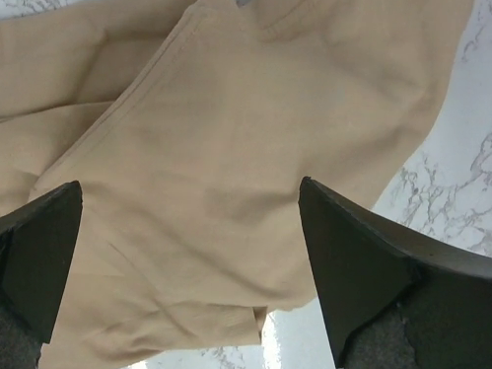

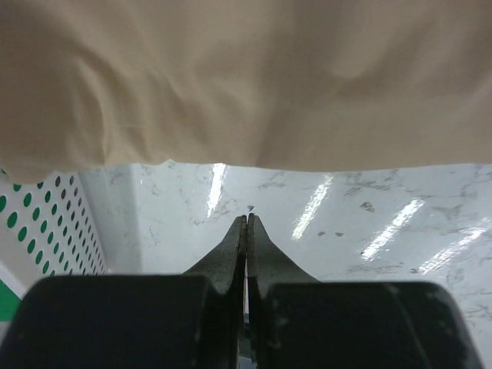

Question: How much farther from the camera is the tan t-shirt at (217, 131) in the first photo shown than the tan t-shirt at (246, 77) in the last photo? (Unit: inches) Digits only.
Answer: 3.9

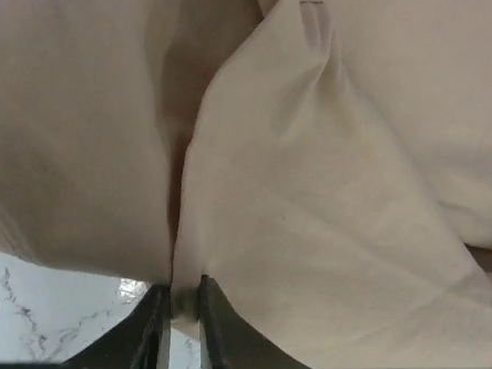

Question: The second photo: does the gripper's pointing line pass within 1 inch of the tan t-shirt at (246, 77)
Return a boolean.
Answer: false

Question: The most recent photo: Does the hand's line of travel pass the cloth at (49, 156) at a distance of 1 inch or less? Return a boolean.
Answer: false

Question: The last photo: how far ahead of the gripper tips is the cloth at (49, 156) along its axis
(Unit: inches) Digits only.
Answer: 0.8

